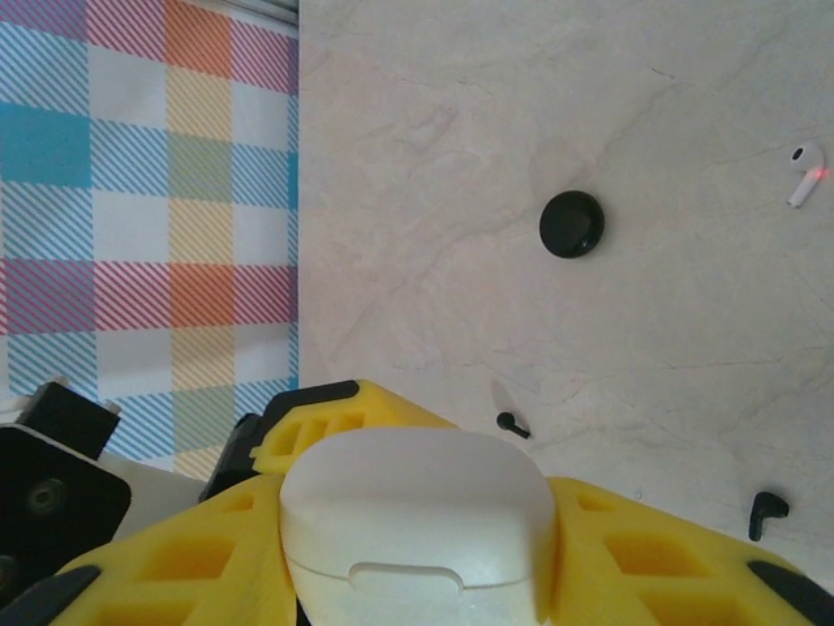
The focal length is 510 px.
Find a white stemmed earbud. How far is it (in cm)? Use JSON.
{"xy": [811, 162], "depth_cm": 26.9}
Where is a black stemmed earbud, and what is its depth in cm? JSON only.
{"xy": [511, 423], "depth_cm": 43.1}
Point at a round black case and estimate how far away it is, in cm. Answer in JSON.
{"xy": [574, 226], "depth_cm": 36.4}
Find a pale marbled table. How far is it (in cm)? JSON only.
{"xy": [430, 157], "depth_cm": 50.9}
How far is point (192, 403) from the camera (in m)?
0.71
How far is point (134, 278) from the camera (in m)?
0.66
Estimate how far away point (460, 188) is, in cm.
47.7
